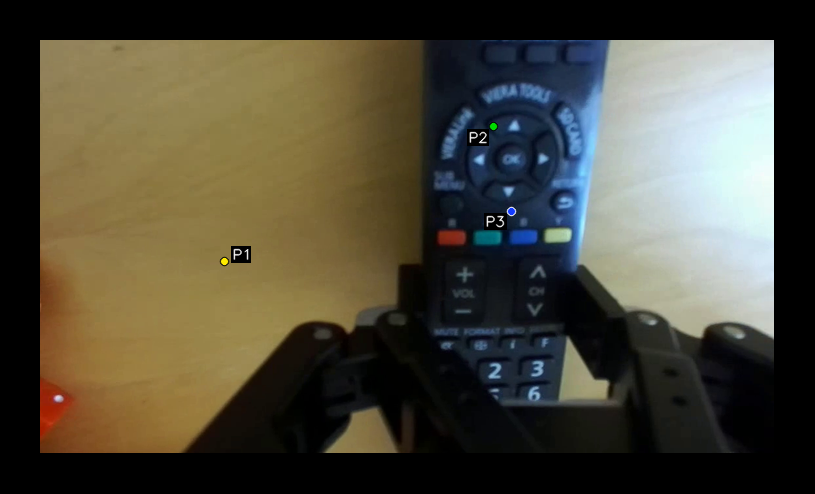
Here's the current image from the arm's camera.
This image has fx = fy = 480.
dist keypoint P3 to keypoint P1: 102 mm.
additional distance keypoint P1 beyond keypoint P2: 43 mm.
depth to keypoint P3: 138 mm.
